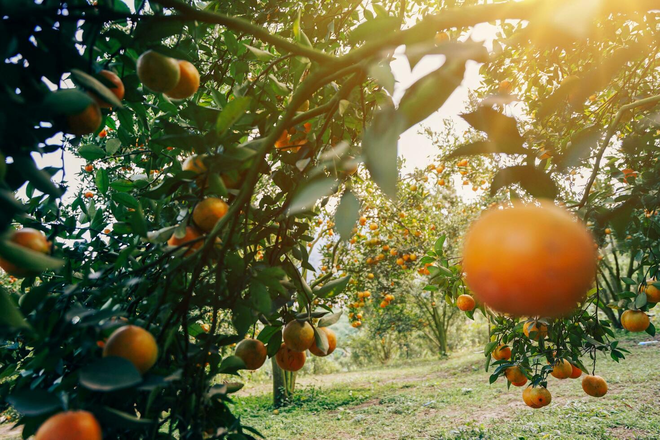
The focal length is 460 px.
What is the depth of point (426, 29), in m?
0.467
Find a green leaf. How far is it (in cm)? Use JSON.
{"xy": [383, 149], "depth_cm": 42.9}
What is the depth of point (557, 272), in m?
0.444
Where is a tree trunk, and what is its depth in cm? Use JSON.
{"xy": [282, 385], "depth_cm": 289.5}
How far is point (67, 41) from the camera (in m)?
0.484
